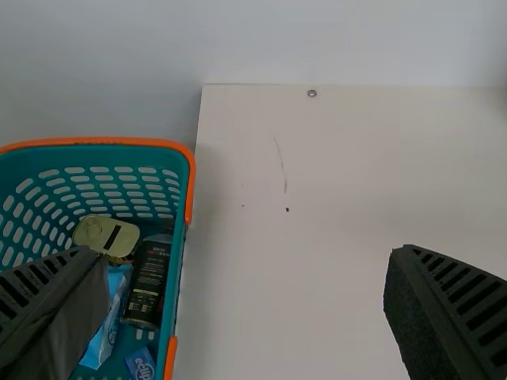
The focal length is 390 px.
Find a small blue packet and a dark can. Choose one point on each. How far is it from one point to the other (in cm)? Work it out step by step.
Small blue packet: pixel (142, 375), depth ≈ 51.8 cm
Dark can: pixel (147, 282), depth ≈ 53.4 cm
Gap in the image plane ≈ 12.4 cm
Depth gap = 53.4 − 51.8 = 1.6 cm
Straight-line distance = √(gap in the image plane² + depth gap²) = √(12.4² + 1.6²) = 12.5 cm
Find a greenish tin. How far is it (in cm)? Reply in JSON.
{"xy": [108, 236], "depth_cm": 58.7}
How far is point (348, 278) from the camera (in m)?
0.459
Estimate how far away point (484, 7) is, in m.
0.488
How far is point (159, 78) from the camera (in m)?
0.584
